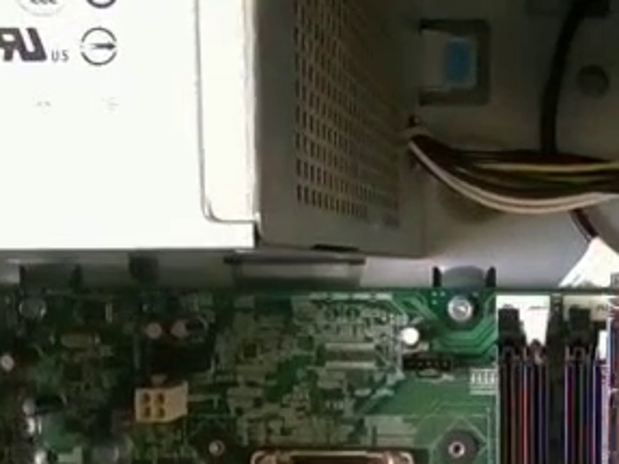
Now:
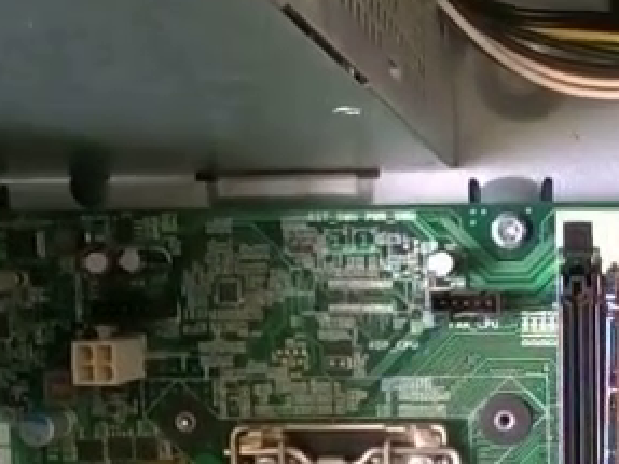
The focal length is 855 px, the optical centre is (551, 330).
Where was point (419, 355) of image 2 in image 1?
[393, 400]
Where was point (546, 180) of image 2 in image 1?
[491, 269]
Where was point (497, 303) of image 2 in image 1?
[451, 363]
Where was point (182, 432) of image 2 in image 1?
[213, 455]
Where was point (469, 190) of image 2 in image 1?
[432, 276]
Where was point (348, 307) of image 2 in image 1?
[340, 363]
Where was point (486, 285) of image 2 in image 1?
[444, 349]
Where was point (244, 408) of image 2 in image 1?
[261, 438]
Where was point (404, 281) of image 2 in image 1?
[382, 345]
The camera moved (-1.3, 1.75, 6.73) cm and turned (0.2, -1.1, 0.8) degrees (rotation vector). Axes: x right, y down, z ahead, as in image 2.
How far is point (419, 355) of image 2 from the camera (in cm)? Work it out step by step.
In image 1: (393, 400)
Lens distortion: small
Corrected for the turn = (393, 400) rotated by (-0.2, 1.1, -0.8) degrees = (411, 405)
Disparity in y = 405 - 355 = 50 px
Pixels from centre = 405 - 330 = 75 px
Depth = (focal length * move down - pixels from centre * move ahead) / disparity = (855 * 1.75 - 75 * 6.73) / 50 = (1496.25 - 504.75) / 50 = 991.5 / 50 = 19.8 cm
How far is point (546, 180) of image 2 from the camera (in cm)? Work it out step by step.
In image 1: (491, 269)
Lens distortion: small
Corrected for the turn = (491, 269) rotated by (-0.2, 1.1, -0.8) degrees = (507, 273)
Disparity in y = 273 - 180 = 93 px
Pixels from centre = 273 - 330 = -57 px
Depth = (focal length * move down - pixels from centre * move ahead) / disparity = (855 * 1.75 - (-57) * 6.73) / 93 = (1496.25 - (-383.61)) / 93 = 1879.86 / 93 = 20.2 cm
